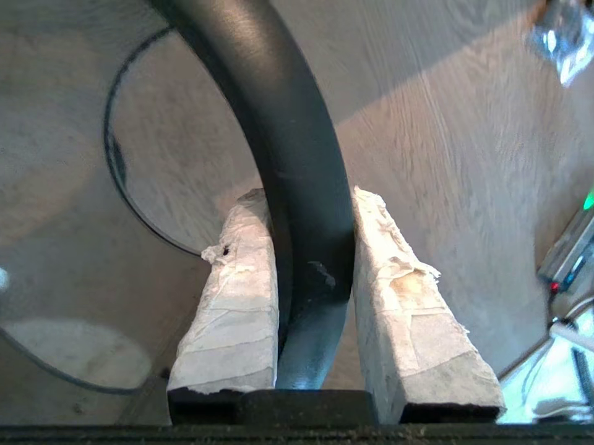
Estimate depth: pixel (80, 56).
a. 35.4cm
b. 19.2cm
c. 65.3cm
c

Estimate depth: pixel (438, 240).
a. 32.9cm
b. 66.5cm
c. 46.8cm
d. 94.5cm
d

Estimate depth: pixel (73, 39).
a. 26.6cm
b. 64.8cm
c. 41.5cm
b

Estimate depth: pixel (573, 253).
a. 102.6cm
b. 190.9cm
a

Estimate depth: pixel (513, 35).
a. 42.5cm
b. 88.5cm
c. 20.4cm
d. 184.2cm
b

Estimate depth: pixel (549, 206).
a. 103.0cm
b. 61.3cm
a

